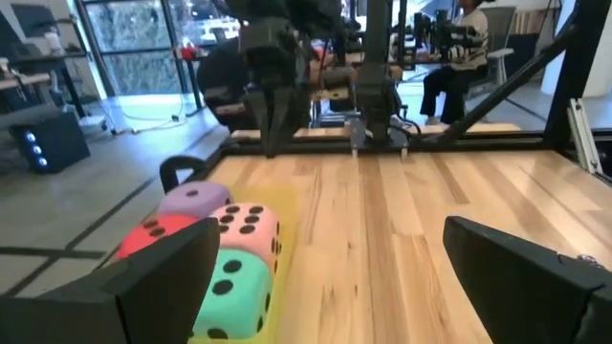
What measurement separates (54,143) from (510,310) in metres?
3.855

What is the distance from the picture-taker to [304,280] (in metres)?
0.370

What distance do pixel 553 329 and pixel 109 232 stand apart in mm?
2393

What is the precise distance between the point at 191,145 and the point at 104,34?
2.791m

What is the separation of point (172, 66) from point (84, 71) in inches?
52.45

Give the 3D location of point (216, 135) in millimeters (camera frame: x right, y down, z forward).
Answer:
(-1077, -471, 3646)

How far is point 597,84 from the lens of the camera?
3464mm

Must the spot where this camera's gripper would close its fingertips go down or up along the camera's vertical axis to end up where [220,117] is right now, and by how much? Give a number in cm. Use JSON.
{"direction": "up", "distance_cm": 9.5}

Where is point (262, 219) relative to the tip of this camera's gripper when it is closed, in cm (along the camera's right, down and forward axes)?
(-6.1, 3.1, 24.0)

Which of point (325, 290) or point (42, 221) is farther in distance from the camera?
point (42, 221)

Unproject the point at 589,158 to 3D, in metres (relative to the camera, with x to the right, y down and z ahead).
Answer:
(0.507, -0.031, 0.553)

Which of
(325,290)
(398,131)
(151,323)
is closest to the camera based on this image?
(151,323)

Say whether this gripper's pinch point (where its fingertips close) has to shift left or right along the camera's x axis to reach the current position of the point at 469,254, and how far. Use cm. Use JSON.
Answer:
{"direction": "right", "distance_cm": 3.9}

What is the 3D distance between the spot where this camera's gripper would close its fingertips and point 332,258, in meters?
0.306

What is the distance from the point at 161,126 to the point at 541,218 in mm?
4393

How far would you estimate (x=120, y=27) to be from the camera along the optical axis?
14.917 ft

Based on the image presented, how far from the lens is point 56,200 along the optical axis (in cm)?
248.6

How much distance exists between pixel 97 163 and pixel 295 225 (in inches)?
134.38

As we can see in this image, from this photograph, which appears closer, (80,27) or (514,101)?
(514,101)

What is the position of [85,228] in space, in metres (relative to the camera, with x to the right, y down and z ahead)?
(-1.506, 0.363, 2.078)

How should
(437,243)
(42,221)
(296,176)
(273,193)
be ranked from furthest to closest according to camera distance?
(42,221) → (296,176) → (273,193) → (437,243)

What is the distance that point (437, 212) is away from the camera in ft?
1.557

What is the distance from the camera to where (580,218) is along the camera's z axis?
43.4 centimetres

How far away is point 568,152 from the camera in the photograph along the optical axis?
2.014 feet

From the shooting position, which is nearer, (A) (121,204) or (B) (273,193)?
(B) (273,193)

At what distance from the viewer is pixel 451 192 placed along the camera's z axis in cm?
52.3

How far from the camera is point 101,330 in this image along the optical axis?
54 millimetres
